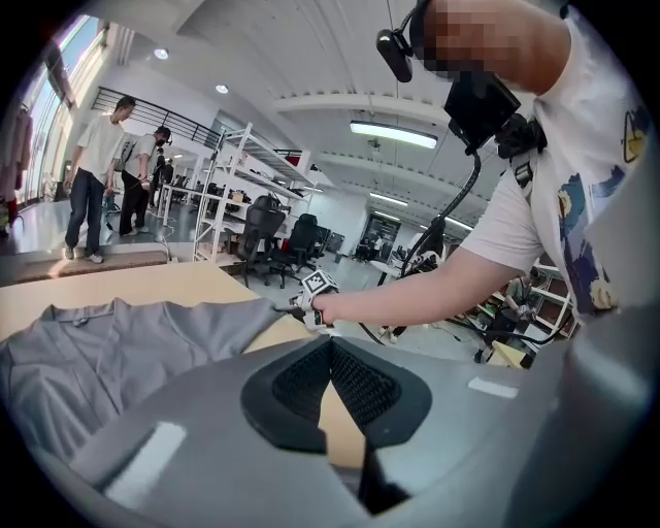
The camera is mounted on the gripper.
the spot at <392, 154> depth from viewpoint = 2.68 metres.
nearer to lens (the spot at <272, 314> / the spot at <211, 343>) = The spot at <211, 343>.
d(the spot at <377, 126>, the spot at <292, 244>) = 2.13 metres.
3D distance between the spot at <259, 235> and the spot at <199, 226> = 1.08 metres.
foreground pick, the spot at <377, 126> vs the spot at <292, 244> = The spot at <377, 126>.
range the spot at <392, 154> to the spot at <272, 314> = 3.56 metres.
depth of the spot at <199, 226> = 1.86 metres.
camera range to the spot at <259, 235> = 1.72 metres.
